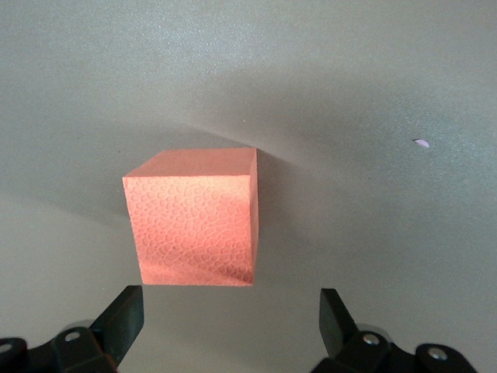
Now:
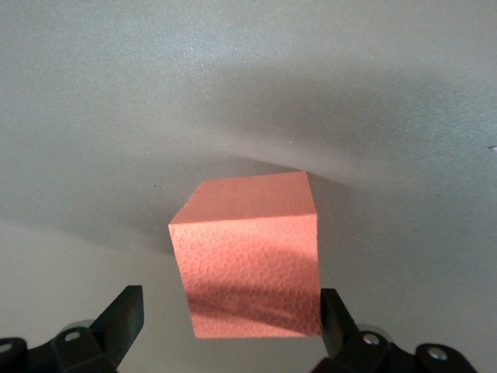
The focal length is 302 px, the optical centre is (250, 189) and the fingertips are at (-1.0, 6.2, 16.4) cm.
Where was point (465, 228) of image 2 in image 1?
[392, 210]
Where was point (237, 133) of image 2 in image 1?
[197, 109]
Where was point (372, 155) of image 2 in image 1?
[315, 138]
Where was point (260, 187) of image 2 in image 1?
[211, 156]
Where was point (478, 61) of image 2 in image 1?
[406, 63]
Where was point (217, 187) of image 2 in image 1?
[174, 155]
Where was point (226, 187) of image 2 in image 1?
[182, 155]
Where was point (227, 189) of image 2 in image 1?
[182, 156]
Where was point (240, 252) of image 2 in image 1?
[183, 206]
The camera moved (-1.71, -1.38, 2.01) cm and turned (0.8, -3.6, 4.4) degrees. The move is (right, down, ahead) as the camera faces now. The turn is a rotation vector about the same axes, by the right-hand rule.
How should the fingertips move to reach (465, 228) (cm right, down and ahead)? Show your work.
Match in image 1: (392, 210)
Lens distortion: small
Without the rotation = (392, 210) rotated by (-0.8, 3.6, -4.4) degrees = (417, 203)
Parallax in x = 417 - 465 = -48 px
Pixels from centre = 417 - 250 = 167 px
Depth = (focal length * move right - pixels from centre * move ahead) / parallax = (302 * (-1.71) - 167 * 2.01) / (-48) = (-516.42 - 335.67) / (-48) = -852.09 / (-48) = 17.8 cm
Right of the camera = (x - centre x) * depth / focal length = (465 - 250) * 17.8 / 302 = 12.7 cm
Down from the camera = (y - centre y) * depth / focal length = (228 - 189) * 17.8 / 302 = 2.3 cm
From the fingertips = (right, down, depth) - fingertips = (12.7, 2.3, 17.8) - (-1.0, 6.2, 16.4) = (13.7, -3.9, 1.4) cm
Is that point where the fingertips would close? no
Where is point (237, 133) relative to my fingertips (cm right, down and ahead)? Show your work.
Match in image 1: (197, 109)
Lens distortion: small
Without the rotation = (197, 109) rotated by (-0.8, 3.6, -4.4) degrees = (211, 118)
Parallax in x = 211 - 237 = -26 px
Pixels from centre = 211 - 250 = -39 px
Depth = (focal length * move right - pixels from centre * move ahead) / parallax = (302 * (-1.71) - (-39) * 2.01) / (-26) = (-516.42 - (-78.39)) / (-26) = -438.03 / (-26) = 16.8 cm
Right of the camera = (x - centre x) * depth / focal length = (237 - 250) * 16.8 / 302 = -0.7 cm
Down from the camera = (y - centre y) * depth / focal length = (133 - 189) * 16.8 / 302 = -3.1 cm
From the fingertips = (right, down, depth) - fingertips = (-0.7, -3.1, 16.8) - (-1.0, 6.2, 16.4) = (0.3, -9.3, 0.4) cm
Is that point where the fingertips would close? no
